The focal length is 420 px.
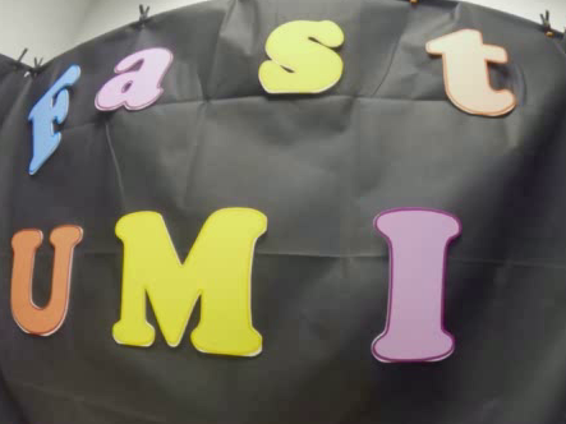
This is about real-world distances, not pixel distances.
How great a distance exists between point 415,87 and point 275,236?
472 millimetres

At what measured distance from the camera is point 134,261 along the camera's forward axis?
0.83 meters

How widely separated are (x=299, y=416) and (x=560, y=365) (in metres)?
0.56

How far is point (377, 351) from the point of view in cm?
69.1

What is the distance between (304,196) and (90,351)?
59.0cm

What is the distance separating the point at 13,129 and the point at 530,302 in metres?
1.45

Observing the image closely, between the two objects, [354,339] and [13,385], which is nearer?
[354,339]

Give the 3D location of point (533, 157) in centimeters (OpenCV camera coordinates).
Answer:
(51.1, -17.2, 78.7)

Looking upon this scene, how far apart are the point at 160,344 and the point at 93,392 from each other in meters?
0.23

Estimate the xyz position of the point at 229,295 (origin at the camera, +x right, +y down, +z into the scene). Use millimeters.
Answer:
(-100, 171, 763)

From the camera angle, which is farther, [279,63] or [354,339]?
[279,63]

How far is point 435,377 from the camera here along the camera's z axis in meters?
0.69

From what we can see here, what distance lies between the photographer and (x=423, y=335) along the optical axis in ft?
2.27

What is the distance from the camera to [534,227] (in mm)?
769

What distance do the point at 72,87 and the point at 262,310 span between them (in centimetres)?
91.9

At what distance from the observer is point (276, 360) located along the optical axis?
0.72 m

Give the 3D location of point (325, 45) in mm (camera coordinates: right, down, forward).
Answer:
(80, -447, 901)

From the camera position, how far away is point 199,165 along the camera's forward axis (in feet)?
2.83

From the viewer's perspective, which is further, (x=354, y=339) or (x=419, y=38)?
(x=419, y=38)

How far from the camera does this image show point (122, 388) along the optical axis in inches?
30.74

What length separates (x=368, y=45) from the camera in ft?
2.94
